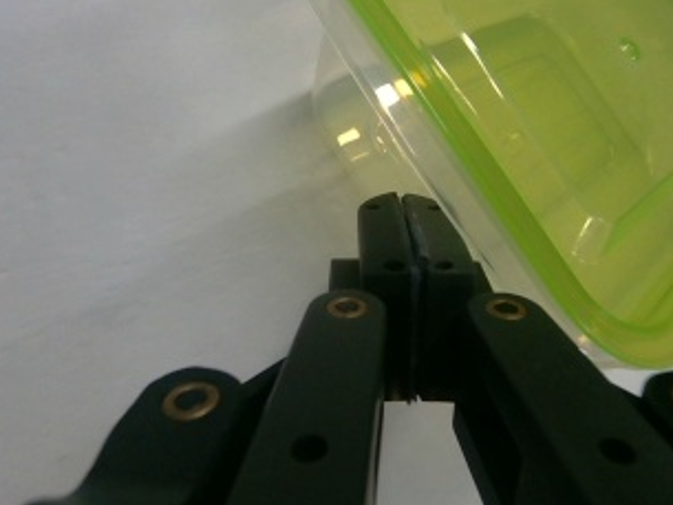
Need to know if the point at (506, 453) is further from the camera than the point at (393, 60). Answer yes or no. no
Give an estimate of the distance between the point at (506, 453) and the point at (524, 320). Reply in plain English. They're about 1.9 cm apart.
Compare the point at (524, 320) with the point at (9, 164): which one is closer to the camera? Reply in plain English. I'd say the point at (524, 320).
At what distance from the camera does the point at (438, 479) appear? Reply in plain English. Maybe 11.2 cm.
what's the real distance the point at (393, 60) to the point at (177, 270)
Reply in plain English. It's about 6.4 cm.
